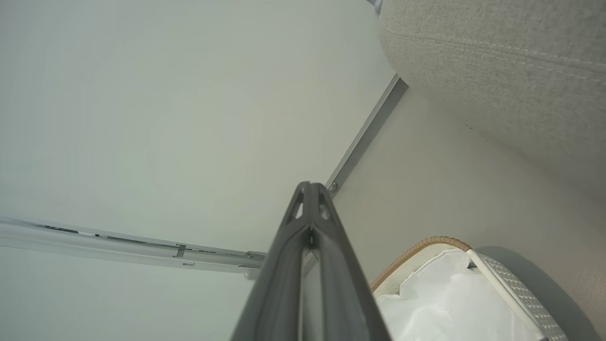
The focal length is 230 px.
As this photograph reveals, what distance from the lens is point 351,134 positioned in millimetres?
716

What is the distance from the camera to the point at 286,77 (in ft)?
1.956

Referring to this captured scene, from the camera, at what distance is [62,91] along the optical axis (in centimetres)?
51.3

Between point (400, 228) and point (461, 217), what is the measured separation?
150mm

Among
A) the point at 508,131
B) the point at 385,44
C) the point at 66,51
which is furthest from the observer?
the point at 66,51

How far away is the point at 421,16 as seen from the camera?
238 millimetres

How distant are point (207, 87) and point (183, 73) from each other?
60 mm

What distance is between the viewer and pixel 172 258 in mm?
739

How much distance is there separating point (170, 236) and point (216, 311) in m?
0.318

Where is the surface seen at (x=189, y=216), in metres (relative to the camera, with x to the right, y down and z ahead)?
(-0.387, 0.160, 0.791)

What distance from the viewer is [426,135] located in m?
0.582

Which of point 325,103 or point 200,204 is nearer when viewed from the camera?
point 325,103

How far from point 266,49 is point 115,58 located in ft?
1.119

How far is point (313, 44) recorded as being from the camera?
56.2 centimetres

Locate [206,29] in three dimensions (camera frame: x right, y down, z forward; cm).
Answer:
(-21.5, -31.5, 51.1)

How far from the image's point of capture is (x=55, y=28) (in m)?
0.447

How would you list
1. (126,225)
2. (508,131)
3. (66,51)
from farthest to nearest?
(126,225)
(66,51)
(508,131)

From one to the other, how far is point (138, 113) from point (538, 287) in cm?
86.0

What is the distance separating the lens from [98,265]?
628mm

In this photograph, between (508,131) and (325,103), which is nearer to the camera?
(508,131)

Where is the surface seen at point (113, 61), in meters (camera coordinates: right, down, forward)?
(-0.427, -0.245, 0.507)

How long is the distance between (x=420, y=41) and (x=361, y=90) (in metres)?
0.403
